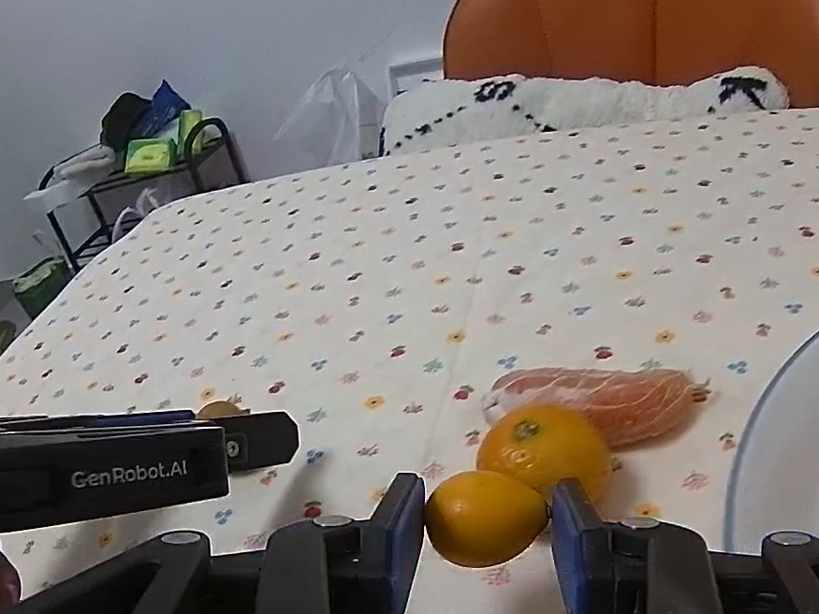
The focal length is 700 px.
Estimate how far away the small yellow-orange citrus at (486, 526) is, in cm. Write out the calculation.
Physical size ~ 2.0 cm
Opposite edges: (486, 471), (486, 567)
Apparent size = 567 - 471 = 96 px
Depth = focal length * physical size / apparent size = 700 * 2.0 / 96 = 14.6 cm
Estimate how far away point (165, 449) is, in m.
0.164
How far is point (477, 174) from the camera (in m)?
0.444
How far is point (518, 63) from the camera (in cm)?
78.5
